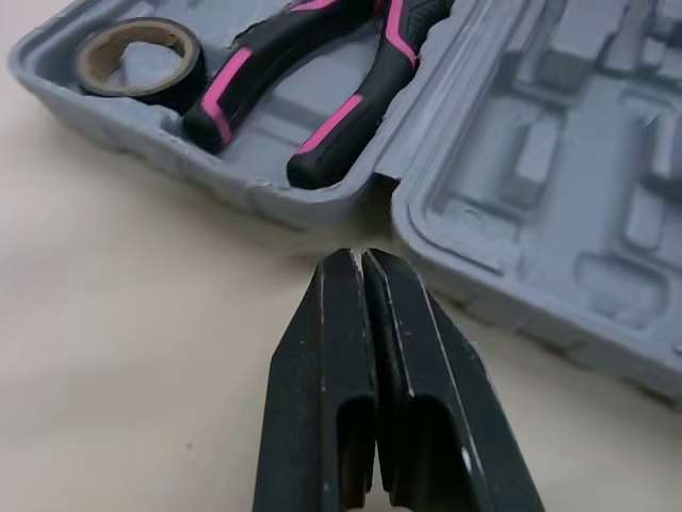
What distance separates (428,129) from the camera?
12.0 centimetres

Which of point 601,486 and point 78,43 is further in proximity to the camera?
point 78,43

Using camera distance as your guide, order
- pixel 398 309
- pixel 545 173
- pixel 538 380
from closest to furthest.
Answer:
pixel 398 309, pixel 538 380, pixel 545 173

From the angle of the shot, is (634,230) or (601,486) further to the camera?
(634,230)

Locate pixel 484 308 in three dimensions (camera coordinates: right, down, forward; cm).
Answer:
(3.5, 1.3, 9.9)

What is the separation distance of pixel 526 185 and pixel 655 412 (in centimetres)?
6.4

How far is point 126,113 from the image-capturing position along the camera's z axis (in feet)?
0.391

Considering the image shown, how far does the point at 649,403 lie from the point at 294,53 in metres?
0.143

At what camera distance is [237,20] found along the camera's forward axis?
0.165 metres

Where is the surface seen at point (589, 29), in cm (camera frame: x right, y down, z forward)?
(9.1, -8.2, 14.9)

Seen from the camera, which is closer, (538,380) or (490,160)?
(538,380)

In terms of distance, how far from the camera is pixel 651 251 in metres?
0.108

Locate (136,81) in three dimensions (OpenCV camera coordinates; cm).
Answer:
(-6.5, -5.5, 13.3)

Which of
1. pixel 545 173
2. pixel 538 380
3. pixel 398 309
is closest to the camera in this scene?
pixel 398 309

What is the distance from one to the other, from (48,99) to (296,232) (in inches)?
3.50

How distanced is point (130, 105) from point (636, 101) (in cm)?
16.2

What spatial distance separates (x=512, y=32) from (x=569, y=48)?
2.0 centimetres

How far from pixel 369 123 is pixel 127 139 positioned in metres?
0.072

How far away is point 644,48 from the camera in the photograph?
14.4 centimetres

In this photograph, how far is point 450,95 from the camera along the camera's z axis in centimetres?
12.7

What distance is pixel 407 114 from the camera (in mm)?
118

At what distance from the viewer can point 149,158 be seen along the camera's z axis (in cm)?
12.6

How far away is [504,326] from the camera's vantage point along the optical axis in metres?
0.102
